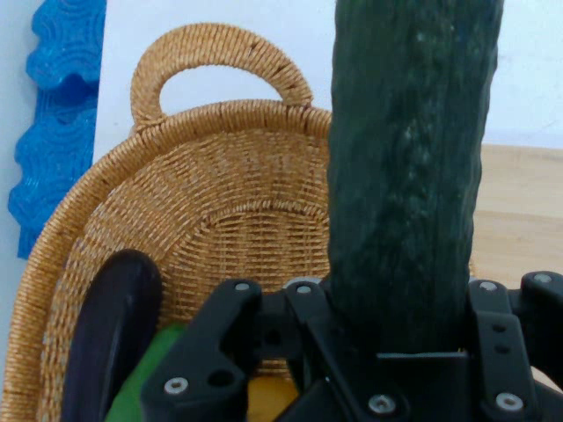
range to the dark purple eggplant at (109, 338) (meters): 0.315
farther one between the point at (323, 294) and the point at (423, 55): point at (323, 294)
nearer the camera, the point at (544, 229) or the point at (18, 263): point at (544, 229)
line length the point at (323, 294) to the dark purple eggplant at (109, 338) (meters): 0.209
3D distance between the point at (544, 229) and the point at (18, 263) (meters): 0.476
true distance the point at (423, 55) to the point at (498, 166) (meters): 0.248
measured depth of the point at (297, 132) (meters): 0.325
